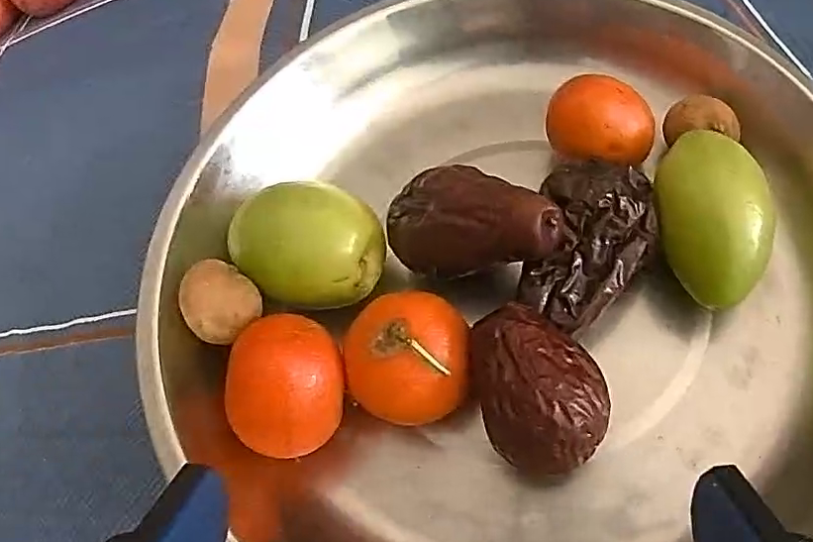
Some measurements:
If the wrinkled dark date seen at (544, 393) were spun around to face directly toward the small brown round fruit seen at (219, 299), which side of the picture would it be facing, right or left? Answer: left
Which image direction, right or left, takes a centred tool toward the small brown round fruit seen at (219, 299)? Answer: left
Is the strip of image to the left of the wrinkled dark date narrower than the strip to its right? Answer: no
If the photo were flipped upside down, which of the small brown round fruit seen at (219, 299) or the wrinkled dark date would end up nearer the top edge? Answer: the wrinkled dark date
In a top-to-bottom list of what's in the photo, would the wrinkled dark date be placed after the small brown round fruit seen at (219, 299)? Answer: yes
